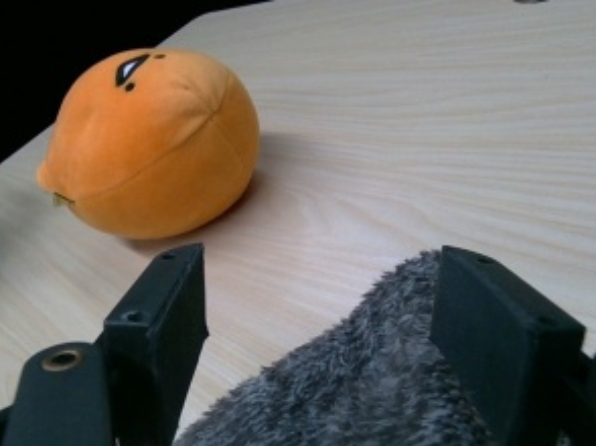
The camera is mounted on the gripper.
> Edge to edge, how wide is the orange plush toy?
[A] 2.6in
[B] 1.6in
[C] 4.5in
C
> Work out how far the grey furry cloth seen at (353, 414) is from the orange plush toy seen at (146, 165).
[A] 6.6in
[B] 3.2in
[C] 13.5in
A
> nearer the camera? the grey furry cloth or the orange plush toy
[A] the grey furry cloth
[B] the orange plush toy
A
